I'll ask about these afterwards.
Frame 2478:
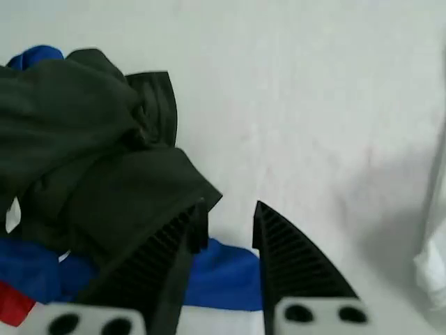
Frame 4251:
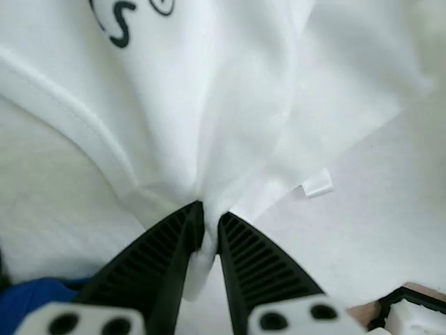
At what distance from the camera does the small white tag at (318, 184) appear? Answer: Looks like 152 millimeters.
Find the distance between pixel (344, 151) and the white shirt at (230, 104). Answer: I'd say 56 millimeters.
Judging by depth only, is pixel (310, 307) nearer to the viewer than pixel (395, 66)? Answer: Yes.
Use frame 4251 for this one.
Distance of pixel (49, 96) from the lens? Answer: About 136 millimeters.
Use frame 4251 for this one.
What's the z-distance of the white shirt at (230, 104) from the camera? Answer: Looks like 143 millimeters.
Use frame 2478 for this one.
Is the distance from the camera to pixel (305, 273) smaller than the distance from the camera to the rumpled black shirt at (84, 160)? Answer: Yes.
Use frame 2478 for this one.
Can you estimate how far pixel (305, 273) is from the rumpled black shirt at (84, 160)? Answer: I get 171 millimeters.
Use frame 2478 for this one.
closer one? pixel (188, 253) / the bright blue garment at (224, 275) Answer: Pixel (188, 253) is closer to the camera.
